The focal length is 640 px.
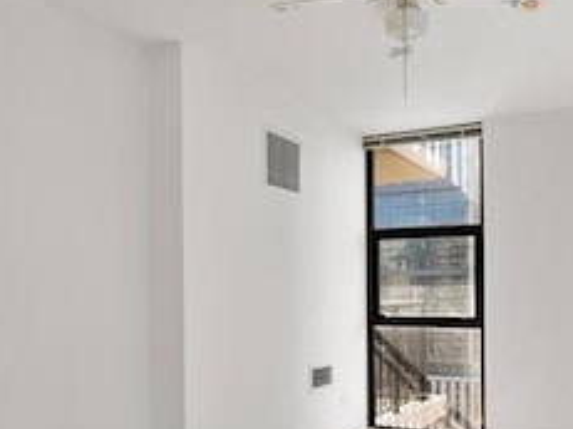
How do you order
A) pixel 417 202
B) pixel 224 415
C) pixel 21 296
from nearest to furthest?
1. pixel 21 296
2. pixel 224 415
3. pixel 417 202

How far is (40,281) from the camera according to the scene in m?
2.97

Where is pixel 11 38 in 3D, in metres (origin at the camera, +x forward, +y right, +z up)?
(2.99, -1.14, 0.71)

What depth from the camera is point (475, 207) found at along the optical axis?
4.93 meters

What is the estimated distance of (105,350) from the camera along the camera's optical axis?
323 cm

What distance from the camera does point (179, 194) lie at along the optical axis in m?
3.45

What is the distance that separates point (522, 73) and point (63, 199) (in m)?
2.61

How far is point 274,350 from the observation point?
4.08 m

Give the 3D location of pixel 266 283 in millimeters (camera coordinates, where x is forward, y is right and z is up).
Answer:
(4065, -102, -465)

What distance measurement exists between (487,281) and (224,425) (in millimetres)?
2255

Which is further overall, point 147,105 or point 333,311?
point 333,311

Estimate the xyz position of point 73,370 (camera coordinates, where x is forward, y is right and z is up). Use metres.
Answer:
(3.06, -0.98, -0.76)

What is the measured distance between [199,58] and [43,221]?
1246mm

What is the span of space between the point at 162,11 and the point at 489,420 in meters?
3.48

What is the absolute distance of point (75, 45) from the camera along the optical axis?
326 cm

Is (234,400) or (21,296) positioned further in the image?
(234,400)

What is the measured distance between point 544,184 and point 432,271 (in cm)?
114

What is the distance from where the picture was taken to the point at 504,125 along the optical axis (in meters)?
4.67

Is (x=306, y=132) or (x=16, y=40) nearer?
(x=16, y=40)

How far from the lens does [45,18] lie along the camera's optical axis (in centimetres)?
314

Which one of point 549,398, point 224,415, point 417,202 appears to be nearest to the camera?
point 224,415

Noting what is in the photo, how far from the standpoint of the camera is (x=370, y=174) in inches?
213

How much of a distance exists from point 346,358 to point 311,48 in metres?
2.47
